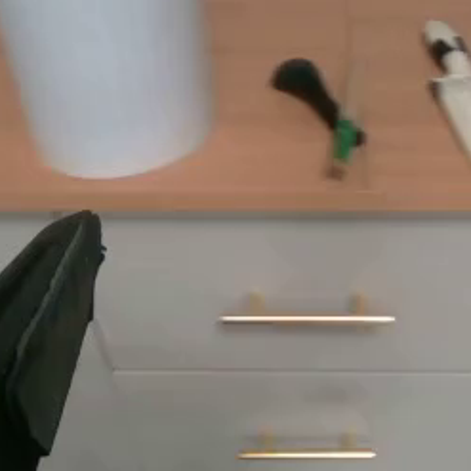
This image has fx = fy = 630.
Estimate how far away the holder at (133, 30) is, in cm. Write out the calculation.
True size ≈ 13.2 cm
Opposite edges: (6, 47), (203, 21)
Size in the image = √((203 − 6)² + (47 − 21)²) = 199 px
Depth = focal length × true size ÷ size in the image = 630 × 13.2 ÷ 199 = 41.8 cm
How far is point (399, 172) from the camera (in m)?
0.465
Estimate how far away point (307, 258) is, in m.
0.503
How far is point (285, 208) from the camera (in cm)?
45.2
